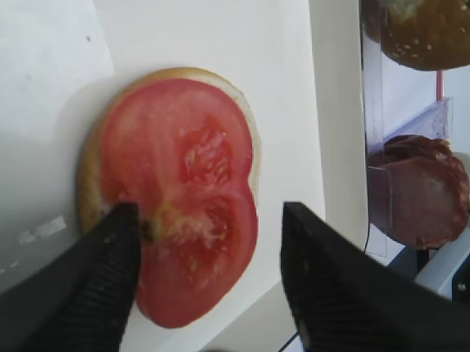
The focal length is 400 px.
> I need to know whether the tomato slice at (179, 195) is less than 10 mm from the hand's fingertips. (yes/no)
No
